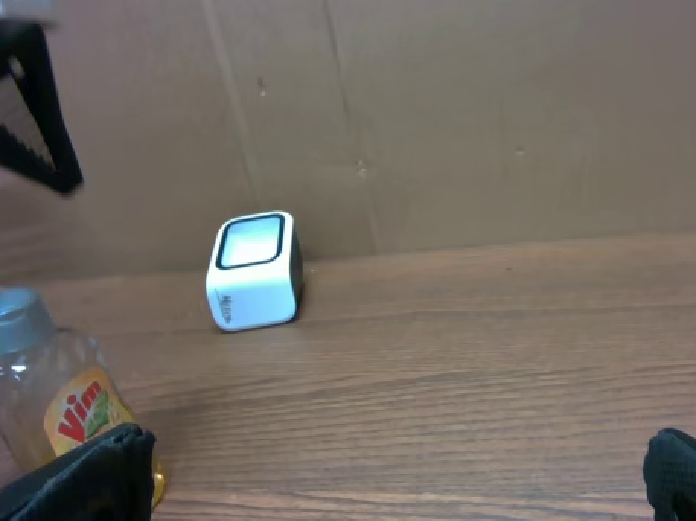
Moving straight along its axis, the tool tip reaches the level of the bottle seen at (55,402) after 0.141 metres.
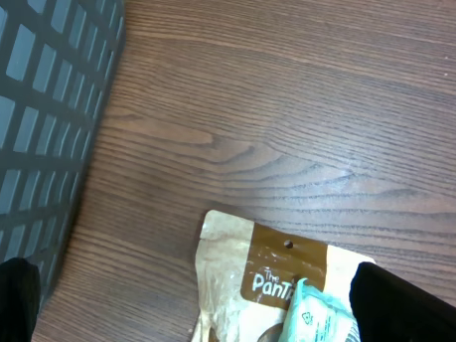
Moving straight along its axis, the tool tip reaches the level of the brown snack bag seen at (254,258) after 0.138 metres.
